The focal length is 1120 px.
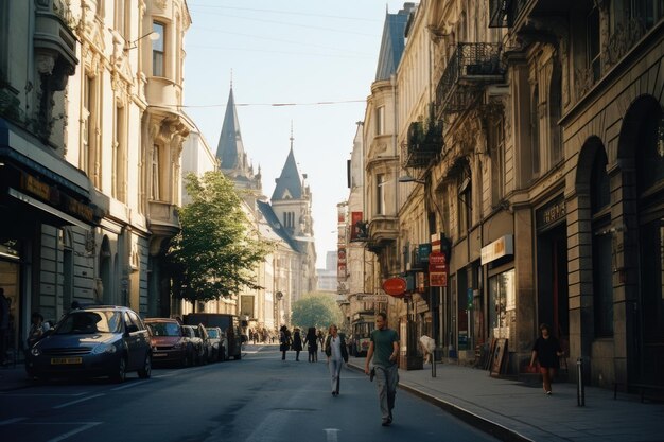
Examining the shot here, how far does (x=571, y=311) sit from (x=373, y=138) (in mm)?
46375

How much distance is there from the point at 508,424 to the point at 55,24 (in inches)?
934

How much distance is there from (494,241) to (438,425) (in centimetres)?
1664

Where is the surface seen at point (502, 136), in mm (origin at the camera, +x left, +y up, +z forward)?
(-4817, 2401, 31703)

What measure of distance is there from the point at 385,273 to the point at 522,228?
40.8 meters

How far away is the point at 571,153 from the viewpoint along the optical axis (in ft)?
75.7

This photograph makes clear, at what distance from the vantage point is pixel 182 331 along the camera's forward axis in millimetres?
38969

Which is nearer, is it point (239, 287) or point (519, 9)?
point (519, 9)

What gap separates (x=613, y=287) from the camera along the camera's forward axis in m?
20.5

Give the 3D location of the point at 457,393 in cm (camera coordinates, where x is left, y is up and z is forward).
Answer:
(-240, -330, 2141)

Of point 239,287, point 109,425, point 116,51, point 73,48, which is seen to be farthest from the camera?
point 239,287

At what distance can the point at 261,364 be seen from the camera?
1773 inches

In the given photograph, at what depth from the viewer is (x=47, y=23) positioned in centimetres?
3341

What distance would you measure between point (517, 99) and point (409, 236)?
3035 cm

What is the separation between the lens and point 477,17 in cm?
3491

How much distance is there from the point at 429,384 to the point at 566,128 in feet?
21.8

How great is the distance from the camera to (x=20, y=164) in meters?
24.5

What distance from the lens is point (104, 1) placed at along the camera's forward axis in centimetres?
4472

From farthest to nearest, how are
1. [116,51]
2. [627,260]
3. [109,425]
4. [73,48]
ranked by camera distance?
[116,51], [73,48], [627,260], [109,425]

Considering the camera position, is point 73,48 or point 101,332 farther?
point 73,48

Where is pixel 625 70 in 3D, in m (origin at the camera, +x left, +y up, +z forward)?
(-4.88, 2.51, 18.64)

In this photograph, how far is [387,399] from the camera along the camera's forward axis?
1588 cm

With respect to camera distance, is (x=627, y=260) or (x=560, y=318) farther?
(x=560, y=318)
